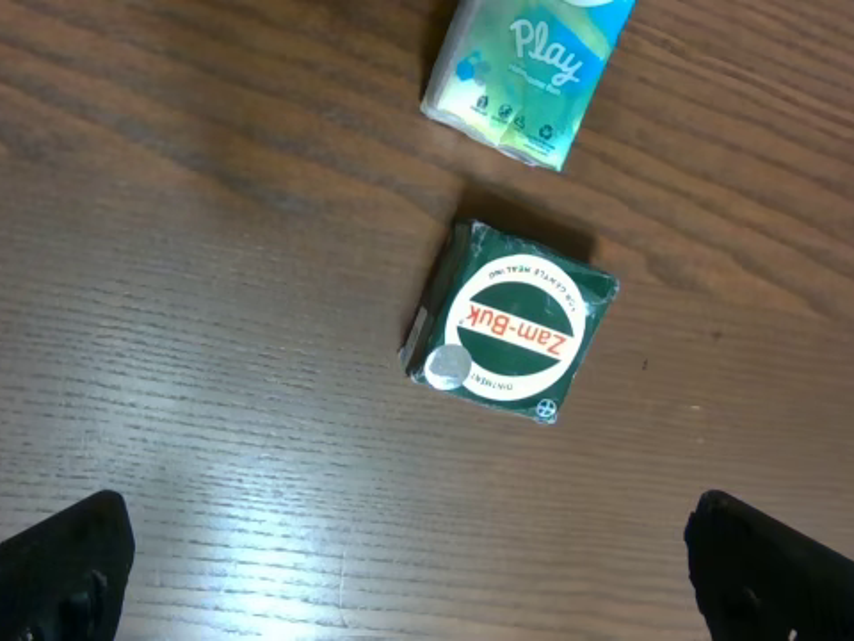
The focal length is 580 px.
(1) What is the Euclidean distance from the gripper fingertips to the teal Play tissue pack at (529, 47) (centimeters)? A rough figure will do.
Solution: 15
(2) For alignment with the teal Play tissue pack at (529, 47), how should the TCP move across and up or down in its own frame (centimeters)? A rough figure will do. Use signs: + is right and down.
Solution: (4, -7)
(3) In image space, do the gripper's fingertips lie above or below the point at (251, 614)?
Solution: above
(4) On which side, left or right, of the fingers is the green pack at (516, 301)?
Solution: right
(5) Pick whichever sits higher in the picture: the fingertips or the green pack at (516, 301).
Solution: the green pack at (516, 301)
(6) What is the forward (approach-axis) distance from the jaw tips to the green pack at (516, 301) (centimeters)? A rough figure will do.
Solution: 12
